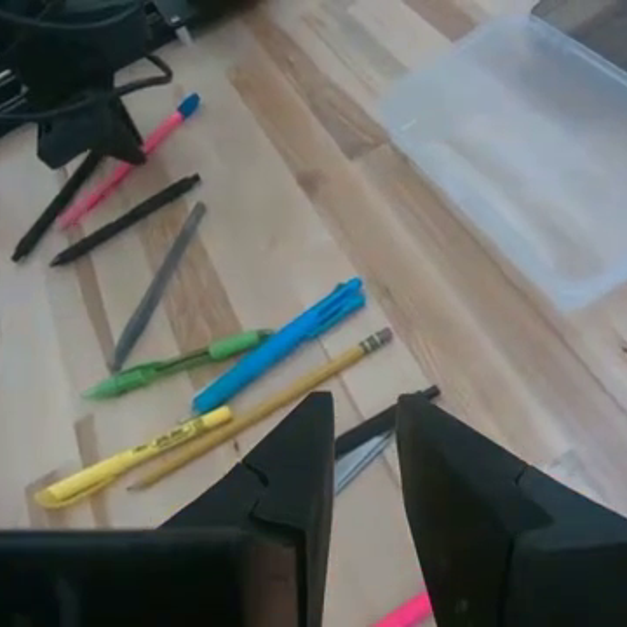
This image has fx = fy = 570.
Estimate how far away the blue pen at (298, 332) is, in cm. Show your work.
True span ≈ 13.2 cm
Opposite edges: (194, 406), (362, 288)
Span in the image = √((362 - 194)² + (406 - 288)²) = 205 px
Distance from the camera = focal length × true span / span in the image = 570 × 13.2 / 205 = 36.7 cm
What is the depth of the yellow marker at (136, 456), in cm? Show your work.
True span ≈ 13.6 cm
Opposite edges: (40, 504), (229, 410)
Span in the image = √((229 - 40)² + (504 - 410)²) = 211 px
Distance from the camera = focal length × true span / span in the image = 570 × 13.6 / 211 = 36.7 cm
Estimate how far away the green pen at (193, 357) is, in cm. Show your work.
True span ≈ 14.2 cm
Opposite edges: (84, 395), (270, 331)
Span in the image = √((270 - 84)² + (395 - 331)²) = 197 px
Distance from the camera = focal length × true span / span in the image = 570 × 14.2 / 197 = 41.1 cm
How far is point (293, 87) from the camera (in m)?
0.51
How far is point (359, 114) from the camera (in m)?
0.47
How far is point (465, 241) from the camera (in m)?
0.38
